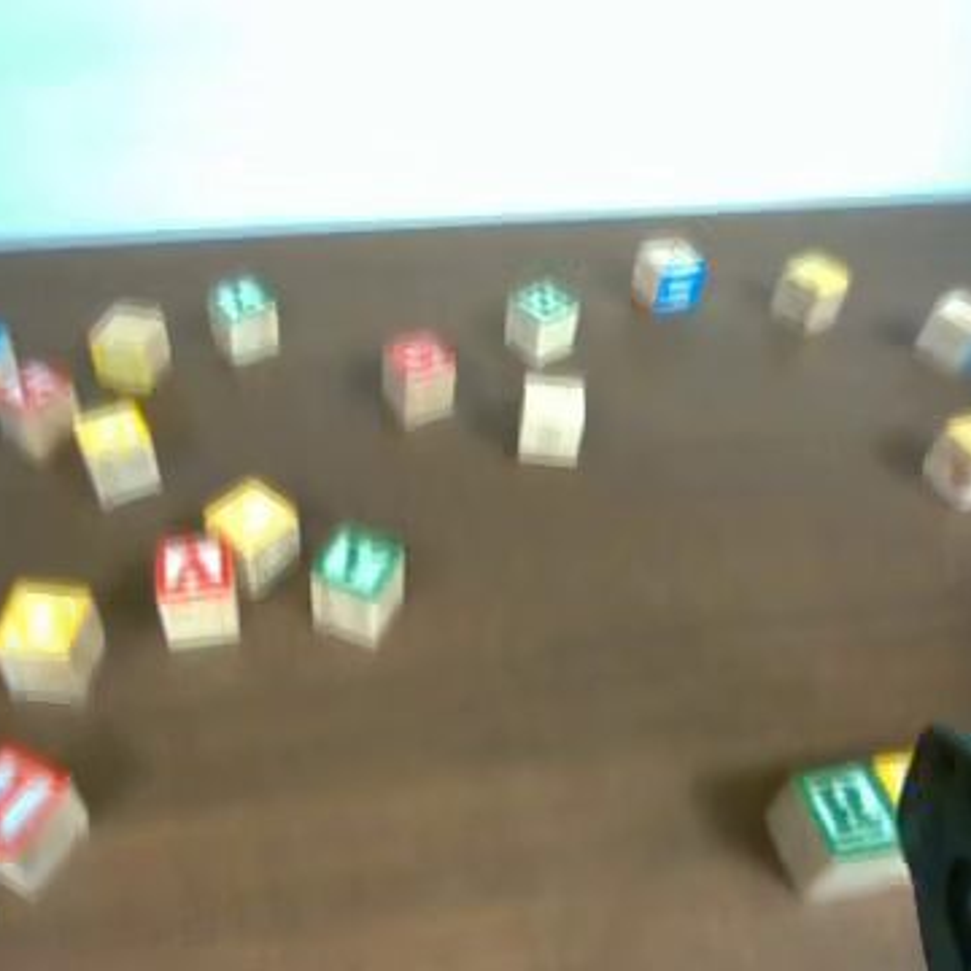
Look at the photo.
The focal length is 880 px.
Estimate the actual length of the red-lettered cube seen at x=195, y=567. 0.046 meters or so.
